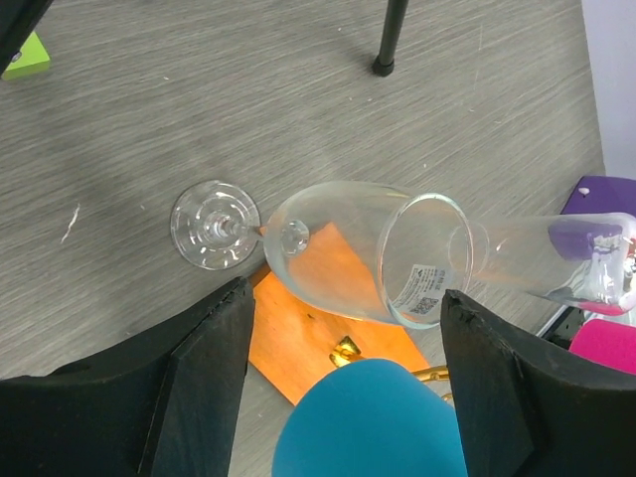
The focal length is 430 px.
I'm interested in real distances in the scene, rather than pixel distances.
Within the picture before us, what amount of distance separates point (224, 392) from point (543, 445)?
0.077 metres

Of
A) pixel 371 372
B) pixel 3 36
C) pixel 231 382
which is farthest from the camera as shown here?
pixel 371 372

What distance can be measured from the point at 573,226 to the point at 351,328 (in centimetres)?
20.0

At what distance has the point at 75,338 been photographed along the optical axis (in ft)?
0.940

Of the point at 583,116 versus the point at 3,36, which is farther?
the point at 583,116

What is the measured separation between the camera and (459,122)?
1.497 ft

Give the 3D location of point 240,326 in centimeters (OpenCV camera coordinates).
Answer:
(-2.3, 2.6, 13.1)

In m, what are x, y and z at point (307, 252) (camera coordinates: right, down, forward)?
(-0.004, 0.005, 0.164)

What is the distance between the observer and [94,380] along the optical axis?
6.3 centimetres

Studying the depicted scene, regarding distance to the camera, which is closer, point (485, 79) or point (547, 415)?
point (547, 415)

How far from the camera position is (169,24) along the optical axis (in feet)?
0.976

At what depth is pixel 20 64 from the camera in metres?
0.240

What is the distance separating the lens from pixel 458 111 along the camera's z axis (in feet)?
1.487

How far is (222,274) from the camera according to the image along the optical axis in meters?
0.333

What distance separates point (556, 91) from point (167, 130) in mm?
509

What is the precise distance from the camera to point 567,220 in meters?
0.256

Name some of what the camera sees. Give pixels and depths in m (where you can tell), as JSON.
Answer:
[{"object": "blue bowl", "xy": [369, 422], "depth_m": 0.154}, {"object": "clear labelled wine glass", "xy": [364, 253]}]

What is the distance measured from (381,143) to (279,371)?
0.728ft
